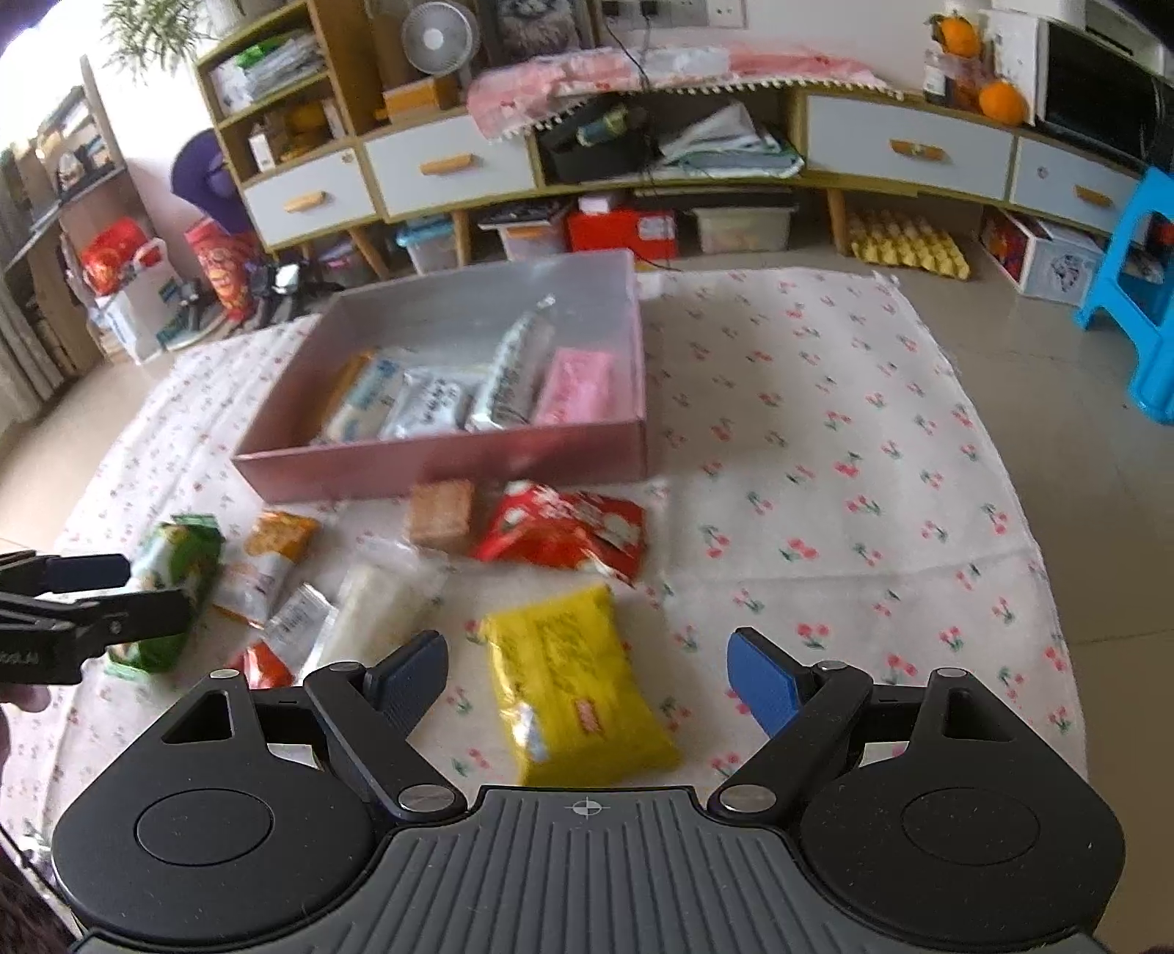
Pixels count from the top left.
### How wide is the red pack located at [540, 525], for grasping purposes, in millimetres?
It's about 35 mm across.

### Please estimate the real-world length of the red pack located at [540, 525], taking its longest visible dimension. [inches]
I'd say 2.9 in.

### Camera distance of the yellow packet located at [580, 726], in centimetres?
Around 19.1 cm.

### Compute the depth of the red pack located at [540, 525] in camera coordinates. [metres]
It's roughly 0.251 m from the lens.

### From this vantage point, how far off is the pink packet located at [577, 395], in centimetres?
Estimated at 30.1 cm.

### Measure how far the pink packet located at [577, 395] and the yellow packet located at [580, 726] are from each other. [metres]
Roughly 0.180 m in a straight line.

